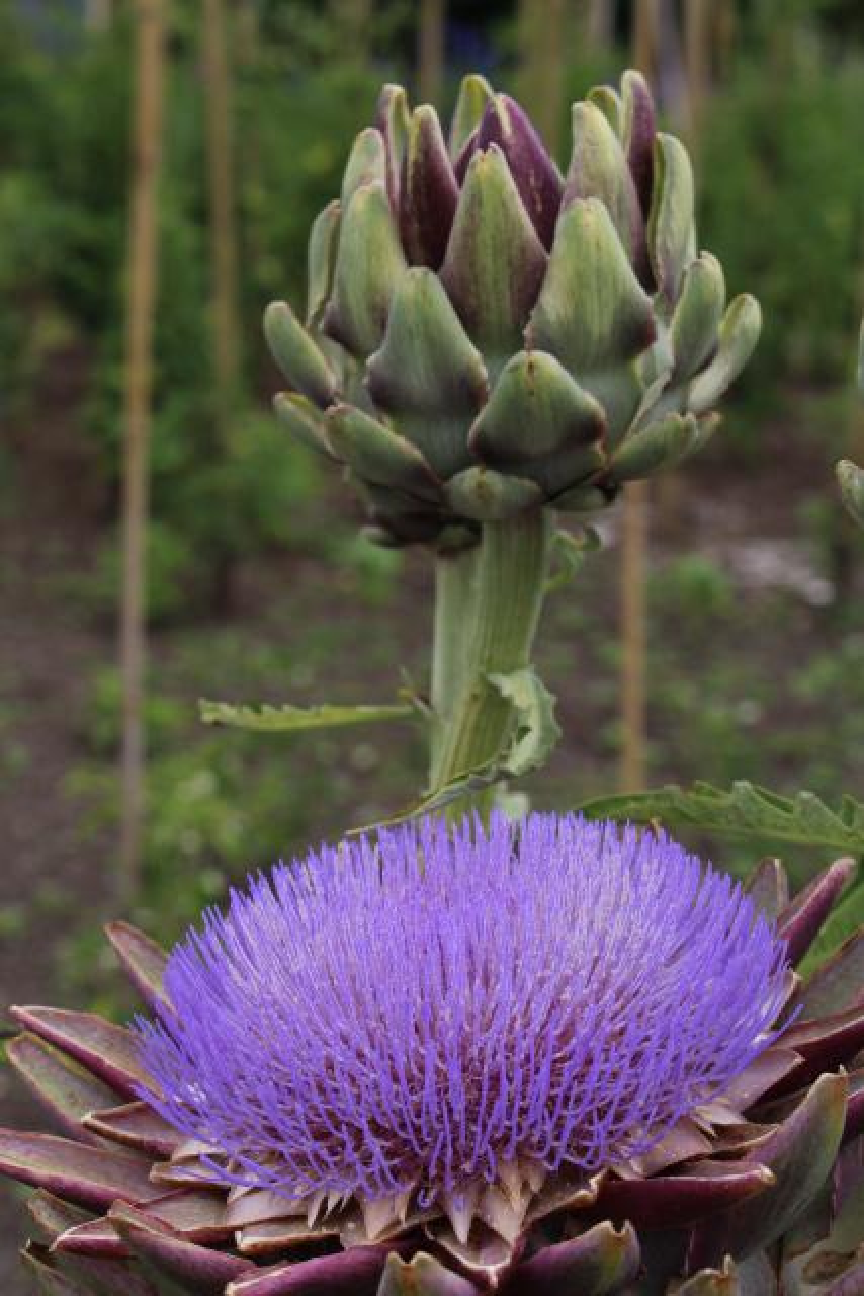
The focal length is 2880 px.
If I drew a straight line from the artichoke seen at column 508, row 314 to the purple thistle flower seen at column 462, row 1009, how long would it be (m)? Roughly 0.150 metres.
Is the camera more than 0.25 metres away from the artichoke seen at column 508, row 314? Yes.
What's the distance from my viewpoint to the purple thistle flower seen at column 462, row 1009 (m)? Roughly 0.548 metres.
